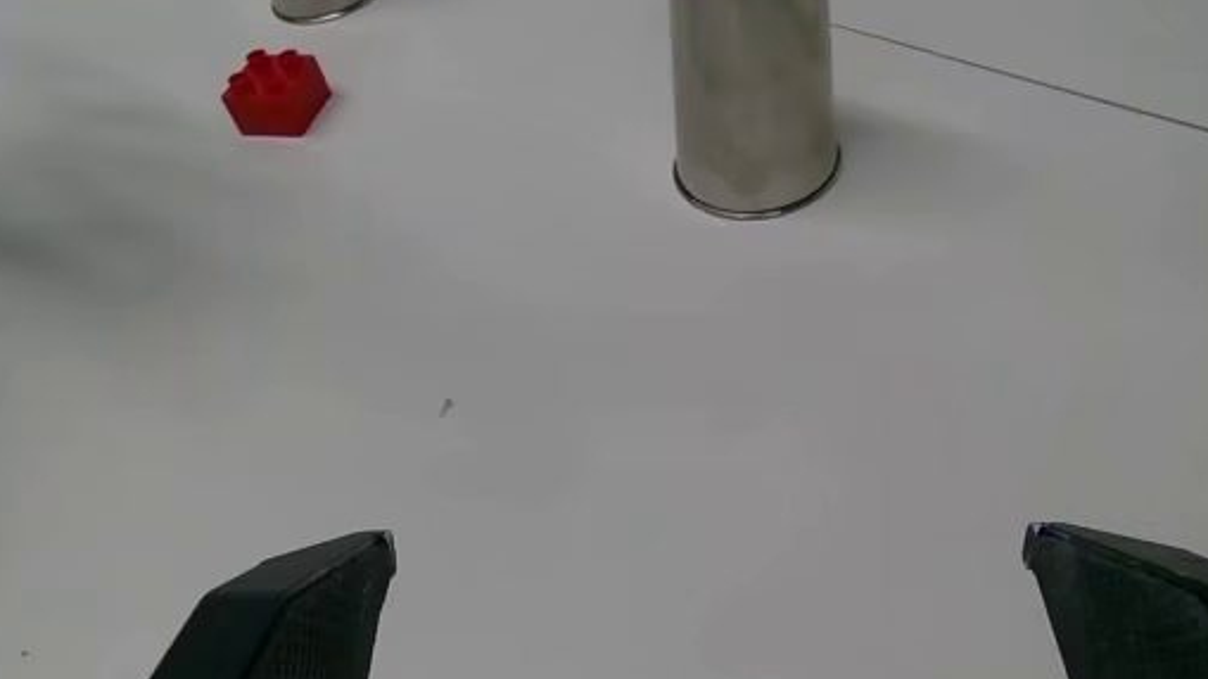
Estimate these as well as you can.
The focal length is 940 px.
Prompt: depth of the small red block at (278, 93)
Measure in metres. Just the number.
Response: 0.378

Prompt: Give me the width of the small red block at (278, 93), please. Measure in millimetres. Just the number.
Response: 41

